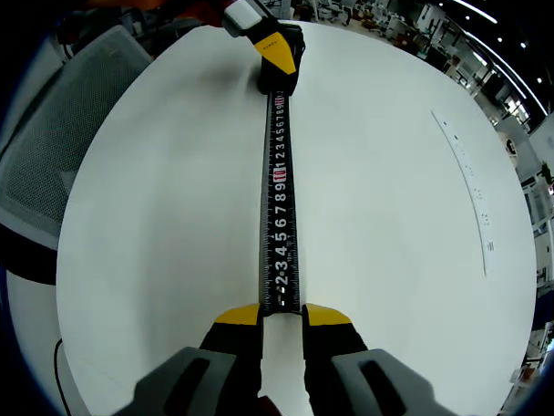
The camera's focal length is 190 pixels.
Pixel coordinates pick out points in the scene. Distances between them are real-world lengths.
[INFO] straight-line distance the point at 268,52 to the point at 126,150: 7.5 inches
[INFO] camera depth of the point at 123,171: 6.3 inches
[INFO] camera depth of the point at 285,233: 5.0 inches
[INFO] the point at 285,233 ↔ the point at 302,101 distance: 6.5 inches
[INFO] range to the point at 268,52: 5.4 inches
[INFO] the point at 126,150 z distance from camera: 6.7 inches
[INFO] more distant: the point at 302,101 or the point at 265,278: the point at 302,101
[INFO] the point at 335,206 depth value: 6.2 inches
